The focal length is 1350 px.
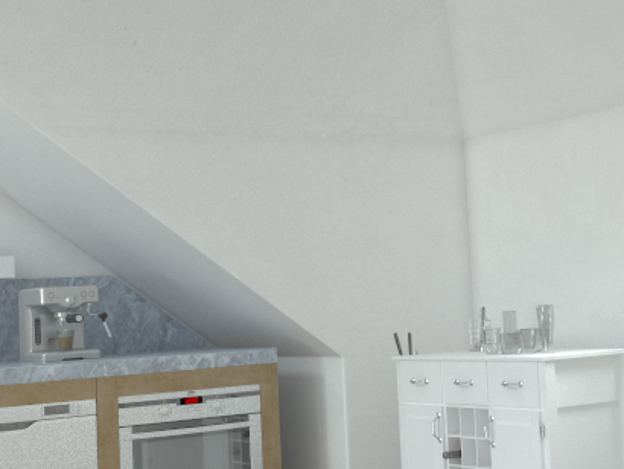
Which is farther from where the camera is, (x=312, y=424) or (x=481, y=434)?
(x=312, y=424)

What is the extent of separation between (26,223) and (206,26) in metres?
1.61

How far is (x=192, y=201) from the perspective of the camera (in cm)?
562

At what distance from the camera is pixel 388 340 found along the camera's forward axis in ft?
19.8

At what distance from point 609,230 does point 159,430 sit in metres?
2.01

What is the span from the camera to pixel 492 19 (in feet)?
17.8

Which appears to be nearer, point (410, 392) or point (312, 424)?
point (410, 392)

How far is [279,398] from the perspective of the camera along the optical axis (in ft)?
21.1

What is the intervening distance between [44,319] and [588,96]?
252cm

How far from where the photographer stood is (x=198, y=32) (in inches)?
210

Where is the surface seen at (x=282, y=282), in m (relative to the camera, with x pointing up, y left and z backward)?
(-0.20, 0.12, -5.79)

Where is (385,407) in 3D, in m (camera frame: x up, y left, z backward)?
(-0.76, -0.33, -6.00)

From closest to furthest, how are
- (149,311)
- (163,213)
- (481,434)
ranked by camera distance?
(481,434), (163,213), (149,311)

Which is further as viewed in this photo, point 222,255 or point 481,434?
point 222,255

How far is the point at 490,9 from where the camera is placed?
5.37 m

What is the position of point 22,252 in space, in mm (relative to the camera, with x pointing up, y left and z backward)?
(-76, 1315, -6401)

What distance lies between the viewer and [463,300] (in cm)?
625

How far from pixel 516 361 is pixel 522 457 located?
35 centimetres

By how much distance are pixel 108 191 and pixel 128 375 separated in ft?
2.45

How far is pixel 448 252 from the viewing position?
6.22 meters

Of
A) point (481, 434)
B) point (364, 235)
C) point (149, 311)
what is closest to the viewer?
point (481, 434)

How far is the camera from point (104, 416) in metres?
5.54

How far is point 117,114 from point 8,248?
4.00ft
